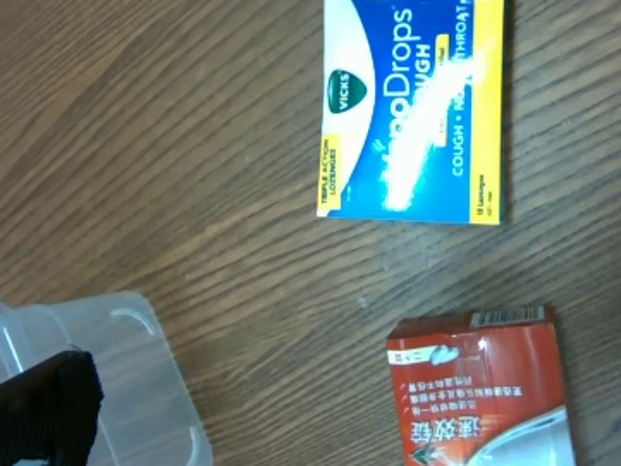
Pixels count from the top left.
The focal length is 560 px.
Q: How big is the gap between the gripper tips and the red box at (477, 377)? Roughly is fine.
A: Something like 15 cm.
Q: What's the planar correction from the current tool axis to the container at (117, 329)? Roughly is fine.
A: Go 12 cm left and 11 cm down.
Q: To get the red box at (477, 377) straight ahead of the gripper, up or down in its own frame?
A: It's down in the gripper's frame.
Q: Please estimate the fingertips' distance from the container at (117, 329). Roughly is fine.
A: Distance is 22 cm.
